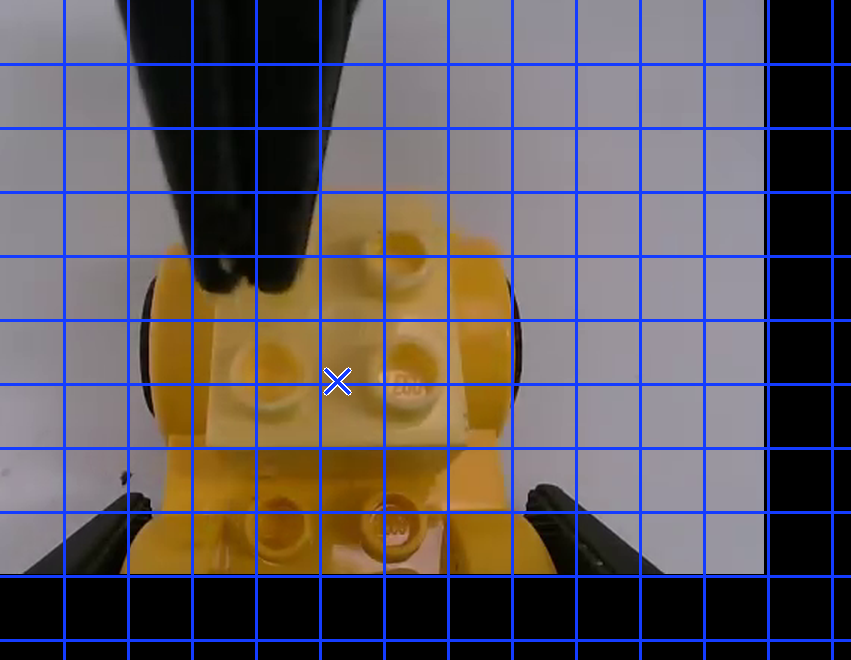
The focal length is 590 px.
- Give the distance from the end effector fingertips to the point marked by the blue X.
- 33 mm
